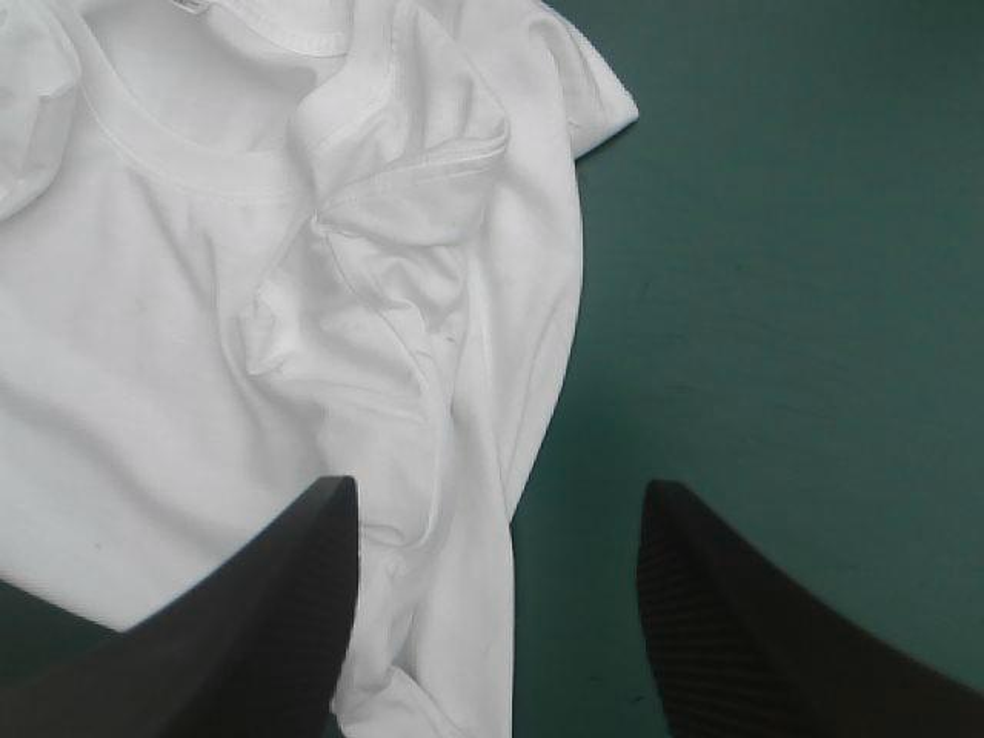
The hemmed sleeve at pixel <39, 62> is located 13.6 inches from the end effector's fingertips.
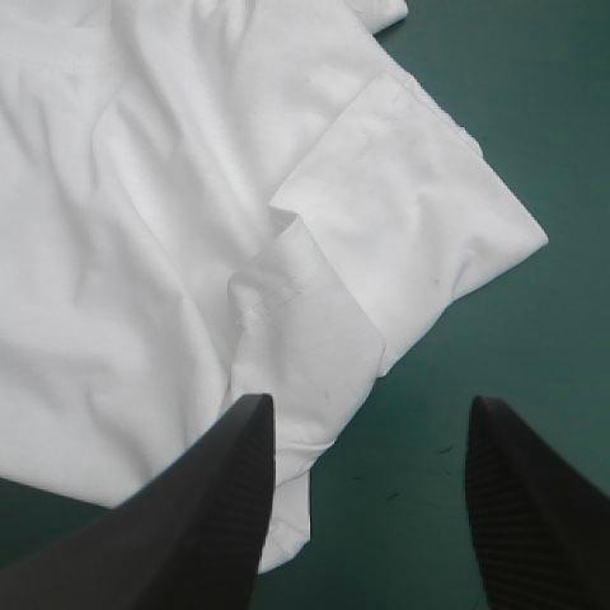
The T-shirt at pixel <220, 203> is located 8.2 inches from the end effector's fingertips.
